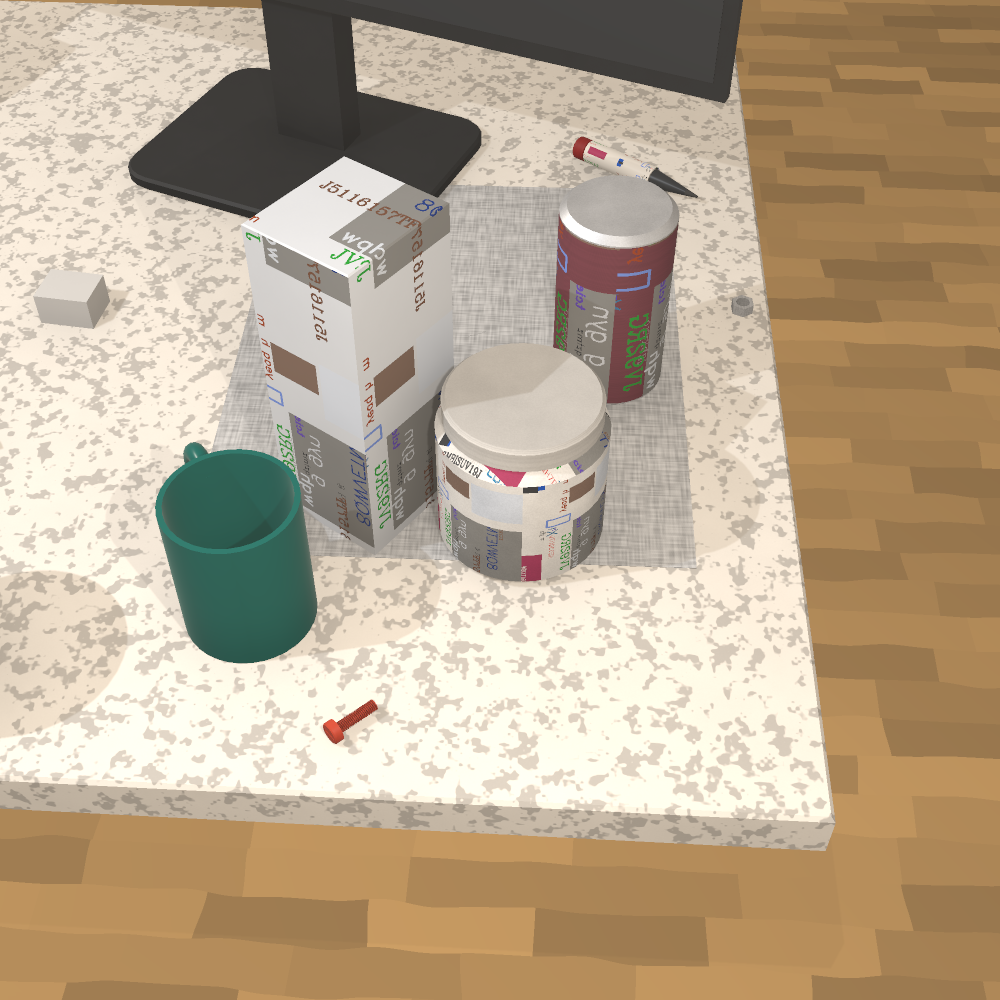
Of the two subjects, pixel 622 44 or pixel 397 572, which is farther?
pixel 622 44

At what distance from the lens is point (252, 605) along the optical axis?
25.25 inches

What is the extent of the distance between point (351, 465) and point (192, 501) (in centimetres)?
8.1

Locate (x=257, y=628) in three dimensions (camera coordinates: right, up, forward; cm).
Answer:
(-11.8, -6.3, 65.4)

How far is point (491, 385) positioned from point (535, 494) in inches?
2.40

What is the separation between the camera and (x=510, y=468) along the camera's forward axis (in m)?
0.647

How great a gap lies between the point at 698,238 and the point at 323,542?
0.363 meters

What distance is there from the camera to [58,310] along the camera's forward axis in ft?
2.773

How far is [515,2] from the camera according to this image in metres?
0.823

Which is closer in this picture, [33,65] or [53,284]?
[53,284]

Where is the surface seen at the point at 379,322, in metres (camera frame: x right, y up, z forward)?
(-0.056, 0.082, 0.623)

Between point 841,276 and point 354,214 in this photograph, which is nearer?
point 354,214

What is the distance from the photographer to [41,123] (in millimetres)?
1018

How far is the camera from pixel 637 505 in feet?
2.454

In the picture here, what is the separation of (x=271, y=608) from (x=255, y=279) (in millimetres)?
157

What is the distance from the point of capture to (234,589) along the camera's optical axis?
63.1cm

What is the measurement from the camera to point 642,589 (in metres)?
0.707

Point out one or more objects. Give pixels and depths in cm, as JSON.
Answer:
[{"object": "jar", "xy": [522, 461], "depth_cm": 64.2}, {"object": "can", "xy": [615, 280], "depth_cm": 73.2}]
